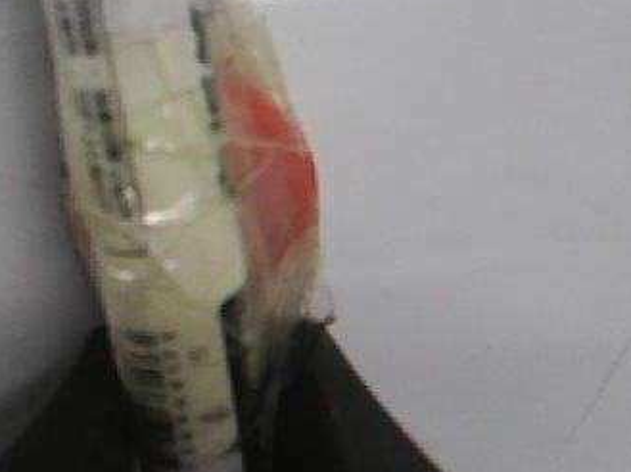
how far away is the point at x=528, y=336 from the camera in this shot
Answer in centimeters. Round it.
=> 13 centimeters
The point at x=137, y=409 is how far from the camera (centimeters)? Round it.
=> 10 centimeters
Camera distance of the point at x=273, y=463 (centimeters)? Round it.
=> 11 centimeters
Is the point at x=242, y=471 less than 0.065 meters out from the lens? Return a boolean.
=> False
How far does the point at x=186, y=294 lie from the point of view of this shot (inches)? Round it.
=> 4 inches
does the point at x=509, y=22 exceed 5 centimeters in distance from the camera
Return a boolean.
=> True
